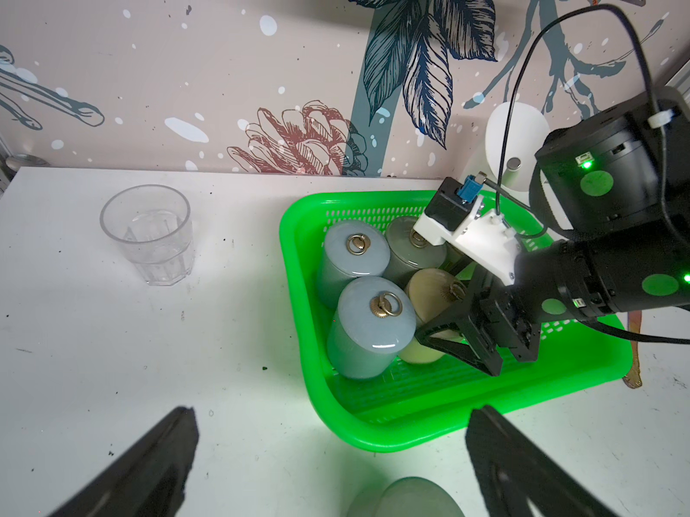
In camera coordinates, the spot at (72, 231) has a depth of 36.4 centimeters.
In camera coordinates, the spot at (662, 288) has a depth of 17.3 centimeters.
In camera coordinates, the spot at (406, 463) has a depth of 30.1 centimeters.
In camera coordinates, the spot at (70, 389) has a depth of 27.0 centimeters.
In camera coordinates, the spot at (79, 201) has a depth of 39.2 centimeters.
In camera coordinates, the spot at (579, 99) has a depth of 62.9 centimeters.
